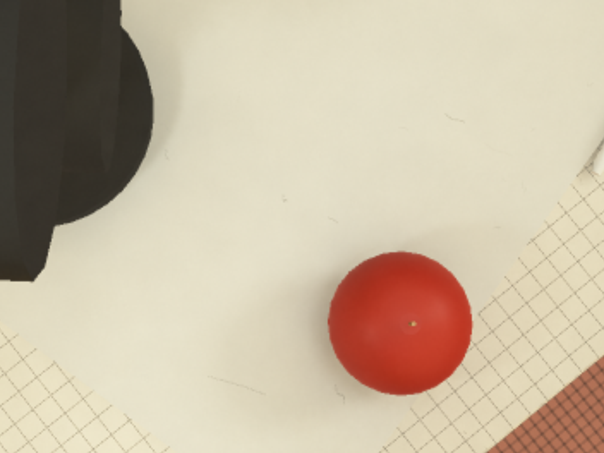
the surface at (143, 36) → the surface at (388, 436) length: 0.288 metres.
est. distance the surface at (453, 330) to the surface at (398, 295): 0.037 metres.
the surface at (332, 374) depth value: 0.752 metres.
